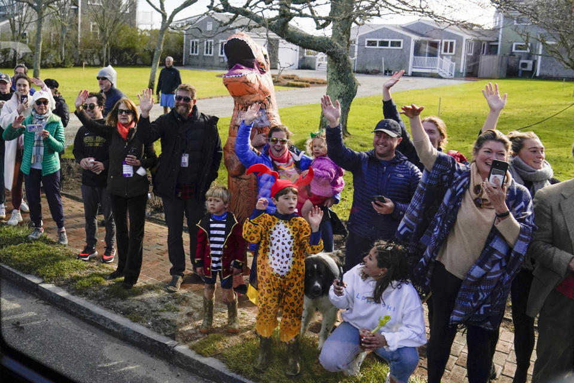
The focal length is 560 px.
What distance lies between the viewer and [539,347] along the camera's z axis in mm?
3736

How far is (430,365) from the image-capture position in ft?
12.8

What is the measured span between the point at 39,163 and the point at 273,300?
397 centimetres

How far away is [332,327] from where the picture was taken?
460 cm

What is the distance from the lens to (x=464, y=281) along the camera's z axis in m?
3.65

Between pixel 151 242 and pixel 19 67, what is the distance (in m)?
4.05

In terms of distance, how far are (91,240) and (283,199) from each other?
3.23 m

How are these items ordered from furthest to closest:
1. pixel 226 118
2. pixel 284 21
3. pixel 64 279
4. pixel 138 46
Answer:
1. pixel 138 46
2. pixel 226 118
3. pixel 284 21
4. pixel 64 279

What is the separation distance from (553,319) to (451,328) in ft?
2.11

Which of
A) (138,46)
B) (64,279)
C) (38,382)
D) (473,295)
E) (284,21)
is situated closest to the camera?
(38,382)

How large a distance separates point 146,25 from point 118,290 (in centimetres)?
3661

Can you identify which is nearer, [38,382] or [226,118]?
[38,382]

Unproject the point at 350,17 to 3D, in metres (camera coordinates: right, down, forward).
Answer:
(1.01, -2.75, 8.95)

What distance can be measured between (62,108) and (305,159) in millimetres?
4768

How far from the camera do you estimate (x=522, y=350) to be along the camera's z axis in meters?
4.11

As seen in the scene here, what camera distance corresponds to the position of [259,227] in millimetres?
4379

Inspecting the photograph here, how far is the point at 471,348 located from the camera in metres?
3.82

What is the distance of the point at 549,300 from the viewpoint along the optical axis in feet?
12.3

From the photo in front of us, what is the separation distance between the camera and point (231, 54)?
232 inches

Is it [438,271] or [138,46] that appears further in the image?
[138,46]

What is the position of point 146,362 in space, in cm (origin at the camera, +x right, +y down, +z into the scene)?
(-116, 142, 467)

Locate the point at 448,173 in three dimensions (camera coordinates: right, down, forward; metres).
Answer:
(1.10, -0.12, 3.84)

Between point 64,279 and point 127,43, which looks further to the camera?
point 127,43
